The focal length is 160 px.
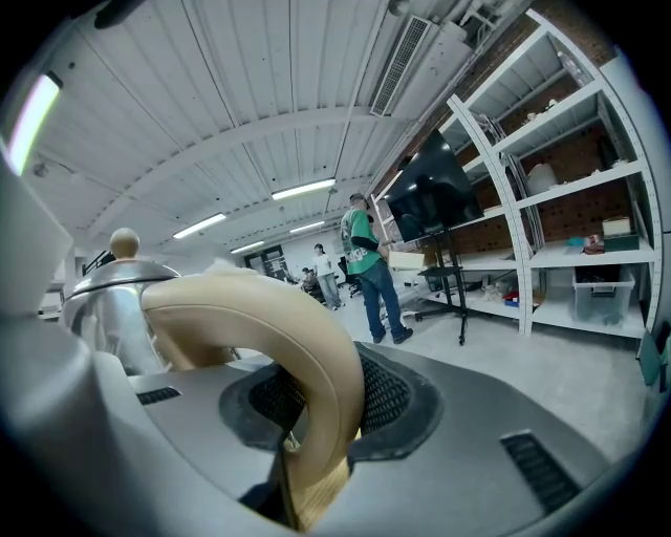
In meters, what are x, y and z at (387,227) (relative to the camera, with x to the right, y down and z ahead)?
(0.955, -0.657, 2.630)

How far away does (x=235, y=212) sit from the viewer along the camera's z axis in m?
3.306

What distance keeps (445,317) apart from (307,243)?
4.410 meters

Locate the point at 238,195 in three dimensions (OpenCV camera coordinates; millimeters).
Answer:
(-1912, -1407, 2790)

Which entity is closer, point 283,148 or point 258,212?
point 283,148

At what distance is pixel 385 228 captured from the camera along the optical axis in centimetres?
263.6

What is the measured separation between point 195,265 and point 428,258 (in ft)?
19.116

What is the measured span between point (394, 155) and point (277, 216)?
347.5 cm

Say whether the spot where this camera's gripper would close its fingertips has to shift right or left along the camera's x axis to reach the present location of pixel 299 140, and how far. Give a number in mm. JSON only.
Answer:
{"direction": "left", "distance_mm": 489}

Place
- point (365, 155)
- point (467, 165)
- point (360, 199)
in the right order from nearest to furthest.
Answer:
1. point (467, 165)
2. point (360, 199)
3. point (365, 155)

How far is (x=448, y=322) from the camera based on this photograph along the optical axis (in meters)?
1.484

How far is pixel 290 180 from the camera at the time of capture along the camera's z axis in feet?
9.821

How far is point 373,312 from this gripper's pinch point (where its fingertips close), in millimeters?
1711

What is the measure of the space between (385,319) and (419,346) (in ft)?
2.759

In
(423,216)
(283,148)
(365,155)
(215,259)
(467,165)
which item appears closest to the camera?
(467,165)

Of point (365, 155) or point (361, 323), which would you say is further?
point (365, 155)

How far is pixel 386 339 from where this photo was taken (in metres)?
1.690

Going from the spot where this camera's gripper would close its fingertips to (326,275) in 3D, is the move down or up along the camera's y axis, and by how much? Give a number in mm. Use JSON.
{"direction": "down", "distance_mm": 180}

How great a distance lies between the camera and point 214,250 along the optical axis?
14.221 feet

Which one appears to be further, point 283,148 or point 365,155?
point 365,155

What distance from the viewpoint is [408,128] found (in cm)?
183.3

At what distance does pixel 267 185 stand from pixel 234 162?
96.3 cm

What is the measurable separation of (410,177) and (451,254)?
2.824 ft

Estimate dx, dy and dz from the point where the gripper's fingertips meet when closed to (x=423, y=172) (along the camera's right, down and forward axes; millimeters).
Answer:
(811, -874, 1070)

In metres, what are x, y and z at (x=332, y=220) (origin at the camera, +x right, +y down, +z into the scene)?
(0.009, -1.513, 5.316)

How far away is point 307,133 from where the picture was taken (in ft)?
6.213

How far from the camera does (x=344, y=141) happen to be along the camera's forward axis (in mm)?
2149
